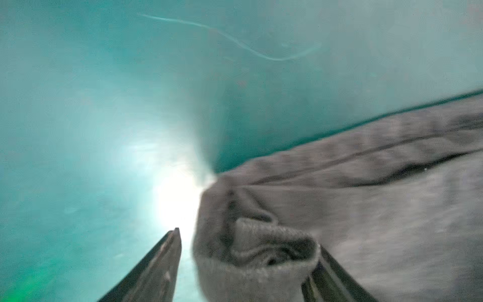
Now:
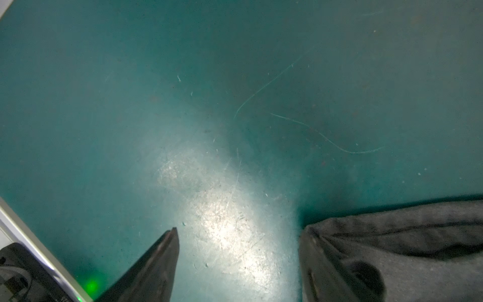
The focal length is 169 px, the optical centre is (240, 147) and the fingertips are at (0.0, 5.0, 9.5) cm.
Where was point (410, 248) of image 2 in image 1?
[351, 180]
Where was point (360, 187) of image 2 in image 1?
[298, 110]
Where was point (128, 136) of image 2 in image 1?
out of view
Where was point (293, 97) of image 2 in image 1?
out of view
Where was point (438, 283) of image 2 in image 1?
[382, 218]
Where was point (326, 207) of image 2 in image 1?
[255, 147]
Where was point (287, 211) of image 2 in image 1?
[205, 162]
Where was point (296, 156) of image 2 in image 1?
[203, 80]
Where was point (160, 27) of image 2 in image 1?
out of view
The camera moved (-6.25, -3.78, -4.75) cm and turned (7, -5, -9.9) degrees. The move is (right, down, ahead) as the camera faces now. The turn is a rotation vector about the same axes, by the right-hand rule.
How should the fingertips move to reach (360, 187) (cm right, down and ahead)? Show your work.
Same point in image 1: (298, 110)
Lens distortion: small, but non-square pixels can throw off triangulation
Estimated depth: about 16.0 cm
Right of the camera: about 11.4 cm
Down from the camera: about 3.6 cm
Offset = (right, down, depth) - fingertips = (11.4, 3.6, 16.0) - (0.0, 5.0, 9.5) = (11.4, -1.4, 6.5) cm
Between the fingers? no
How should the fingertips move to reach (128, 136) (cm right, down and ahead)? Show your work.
Same point in image 1: out of view, so can't triangulate
Estimated depth: about 17.5 cm
Right of the camera = (x - centre x) * depth / focal length = (128 - 240) * 17.5 / 169 = -11.6 cm
Down from the camera = (y - centre y) * depth / focal length = (136 - 147) * 17.5 / 169 = -1.1 cm
Offset = (right, down, depth) - fingertips = (-11.6, -1.1, 17.5) - (0.0, 5.0, 9.5) = (-11.6, -6.1, 8.0) cm
Between the fingers? no
